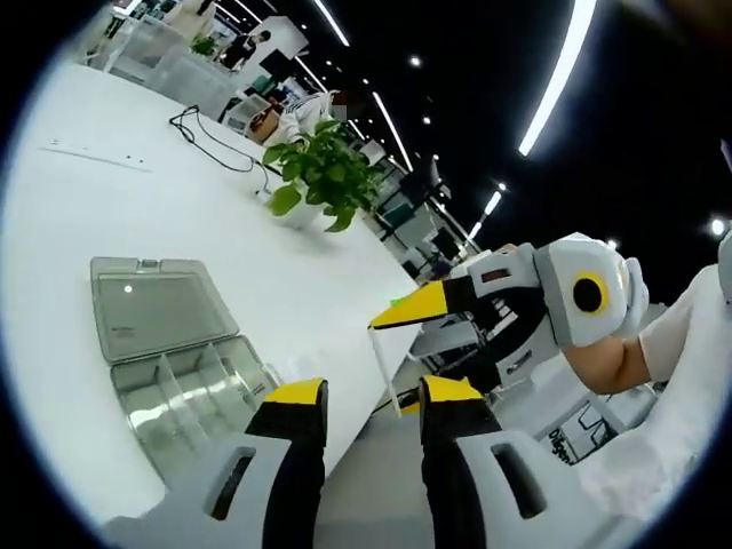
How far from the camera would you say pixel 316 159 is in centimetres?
56.0

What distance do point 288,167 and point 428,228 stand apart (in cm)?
538.2

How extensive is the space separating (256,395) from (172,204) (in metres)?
0.341

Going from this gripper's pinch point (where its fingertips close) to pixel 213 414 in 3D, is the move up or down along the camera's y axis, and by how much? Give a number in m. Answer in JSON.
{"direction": "down", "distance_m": 0.079}

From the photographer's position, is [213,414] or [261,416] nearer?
[261,416]

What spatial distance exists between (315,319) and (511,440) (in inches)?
16.72

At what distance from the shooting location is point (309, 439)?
2.44 inches

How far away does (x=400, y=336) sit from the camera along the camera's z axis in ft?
2.438

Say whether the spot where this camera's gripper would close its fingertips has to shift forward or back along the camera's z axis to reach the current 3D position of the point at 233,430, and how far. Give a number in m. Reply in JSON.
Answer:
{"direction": "forward", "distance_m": 0.056}

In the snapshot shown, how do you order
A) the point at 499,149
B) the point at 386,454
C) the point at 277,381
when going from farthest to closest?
the point at 499,149 > the point at 386,454 > the point at 277,381

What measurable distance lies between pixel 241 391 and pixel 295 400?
0.191 meters

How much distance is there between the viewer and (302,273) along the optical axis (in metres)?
0.532

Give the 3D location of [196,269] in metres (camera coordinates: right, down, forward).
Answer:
(-0.219, -0.005, 0.243)

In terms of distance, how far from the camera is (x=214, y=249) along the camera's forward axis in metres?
0.334

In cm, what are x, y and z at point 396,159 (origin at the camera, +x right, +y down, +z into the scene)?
(60.2, -275.0, 536.6)

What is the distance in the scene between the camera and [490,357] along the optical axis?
0.451ft

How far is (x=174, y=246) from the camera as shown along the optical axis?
0.847 feet

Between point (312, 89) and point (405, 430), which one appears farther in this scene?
point (312, 89)

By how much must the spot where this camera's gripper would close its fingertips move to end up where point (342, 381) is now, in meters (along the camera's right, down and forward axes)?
(-0.052, 0.123, 0.257)

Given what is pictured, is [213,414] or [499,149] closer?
[213,414]

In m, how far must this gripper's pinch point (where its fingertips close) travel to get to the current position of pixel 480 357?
0.073

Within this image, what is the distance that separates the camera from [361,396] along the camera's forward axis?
14.96 inches

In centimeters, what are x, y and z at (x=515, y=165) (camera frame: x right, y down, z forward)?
(226.8, -170.1, 303.4)

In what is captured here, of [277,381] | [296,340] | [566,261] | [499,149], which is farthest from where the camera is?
[499,149]

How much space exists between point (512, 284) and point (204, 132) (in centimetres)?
93.0

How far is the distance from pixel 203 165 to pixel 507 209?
4.985m

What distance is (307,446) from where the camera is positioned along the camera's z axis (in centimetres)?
5.9
